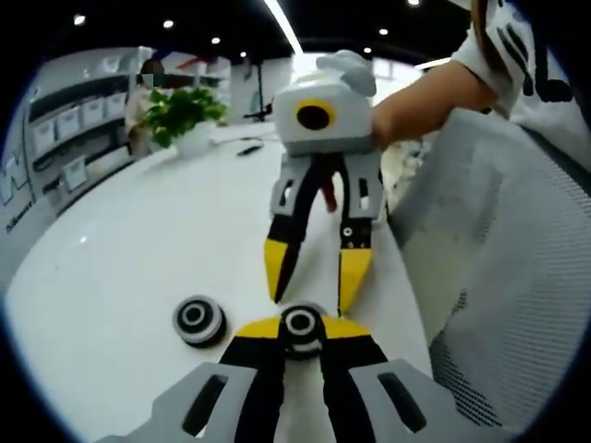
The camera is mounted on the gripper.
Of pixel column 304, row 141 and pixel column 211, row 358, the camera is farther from pixel column 304, row 141.
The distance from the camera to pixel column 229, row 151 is 62.5 centimeters.
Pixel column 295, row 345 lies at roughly 10.9 centimeters from the camera.
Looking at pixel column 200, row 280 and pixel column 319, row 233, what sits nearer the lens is pixel column 200, row 280.
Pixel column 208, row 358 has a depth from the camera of 11.0 centimeters.
